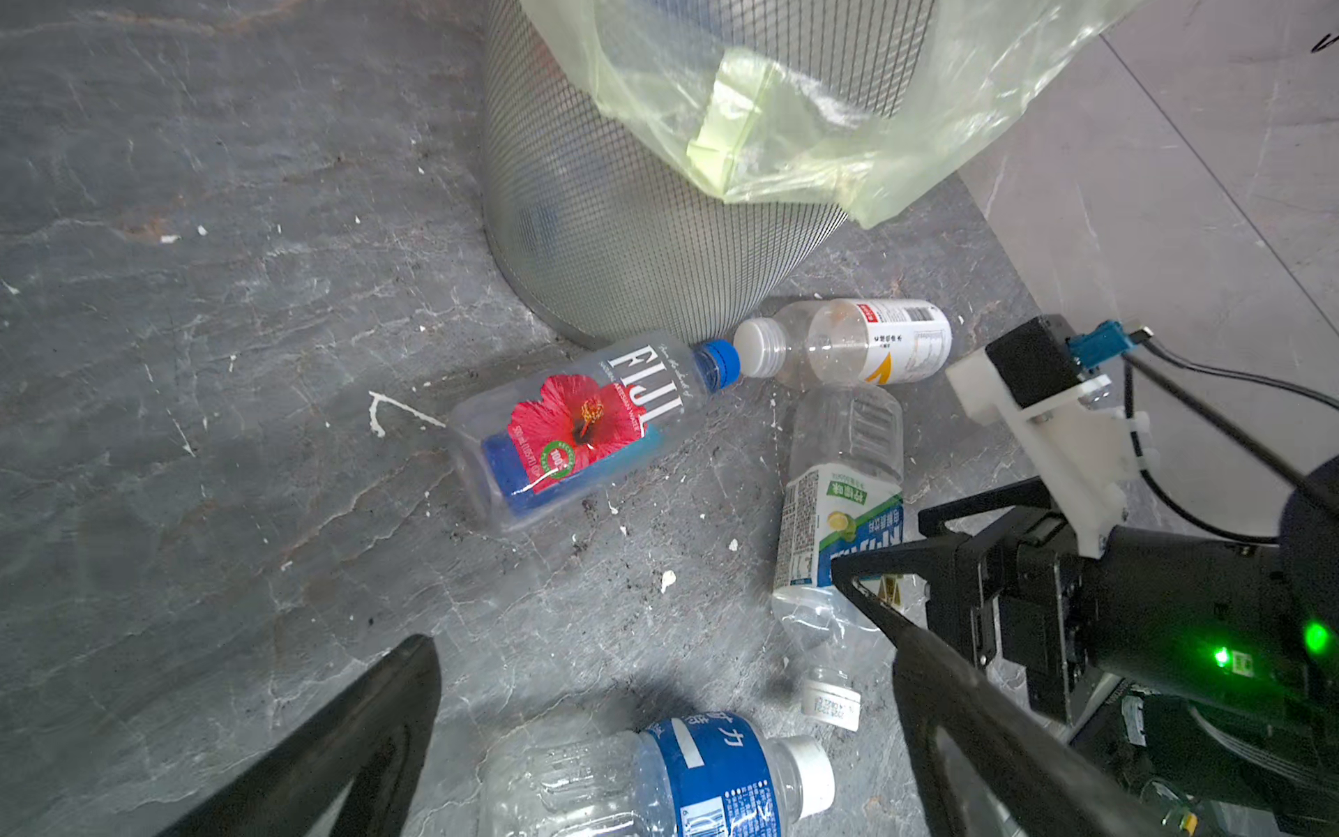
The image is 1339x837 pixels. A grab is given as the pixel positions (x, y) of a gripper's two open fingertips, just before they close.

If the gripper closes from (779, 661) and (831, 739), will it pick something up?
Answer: Yes

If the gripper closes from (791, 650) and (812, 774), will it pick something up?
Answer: No

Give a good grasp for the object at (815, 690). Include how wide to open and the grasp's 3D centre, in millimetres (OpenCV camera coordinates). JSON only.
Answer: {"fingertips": [[804, 666], [806, 734]], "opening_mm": 33, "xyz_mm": [82, 166, 278]}

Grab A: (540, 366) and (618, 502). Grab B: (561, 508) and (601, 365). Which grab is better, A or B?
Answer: A

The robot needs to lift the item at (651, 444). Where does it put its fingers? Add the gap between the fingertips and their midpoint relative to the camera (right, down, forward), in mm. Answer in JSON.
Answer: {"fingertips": [[554, 361], [612, 506]], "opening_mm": 83, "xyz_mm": [-47, 15, 257]}

